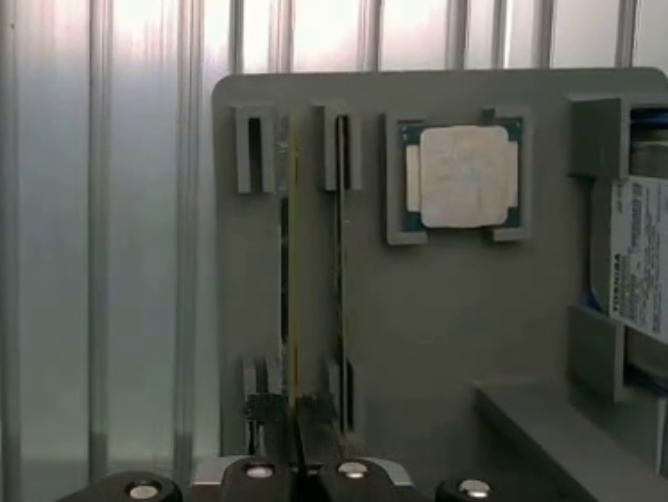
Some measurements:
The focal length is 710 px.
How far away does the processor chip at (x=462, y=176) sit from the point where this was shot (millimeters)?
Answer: approximately 308 millimetres
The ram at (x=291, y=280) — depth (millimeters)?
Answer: approximately 314 millimetres
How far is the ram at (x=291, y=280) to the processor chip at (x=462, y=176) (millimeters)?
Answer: approximately 87 millimetres
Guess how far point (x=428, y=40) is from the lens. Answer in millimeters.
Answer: approximately 318 millimetres
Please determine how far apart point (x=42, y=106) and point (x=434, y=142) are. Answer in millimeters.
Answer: approximately 171 millimetres
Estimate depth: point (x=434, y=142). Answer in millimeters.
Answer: approximately 304 millimetres
